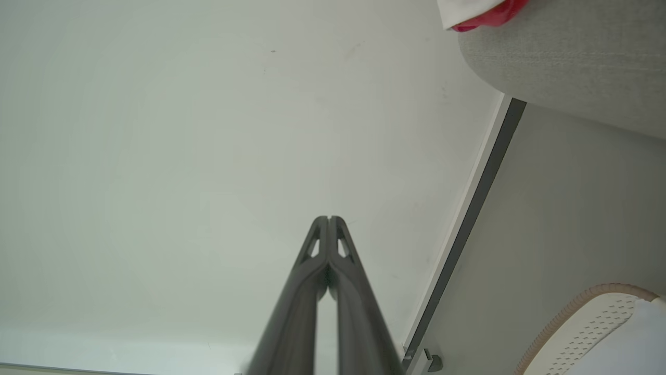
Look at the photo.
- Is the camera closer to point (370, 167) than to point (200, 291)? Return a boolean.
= True
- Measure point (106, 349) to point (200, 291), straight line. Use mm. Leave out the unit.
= 570
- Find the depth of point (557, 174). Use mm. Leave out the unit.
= 509
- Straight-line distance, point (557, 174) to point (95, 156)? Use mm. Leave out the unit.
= 1031
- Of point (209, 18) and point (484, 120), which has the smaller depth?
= point (209, 18)
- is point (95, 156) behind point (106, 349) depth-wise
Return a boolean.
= False
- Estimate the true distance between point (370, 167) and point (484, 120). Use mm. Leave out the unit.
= 295
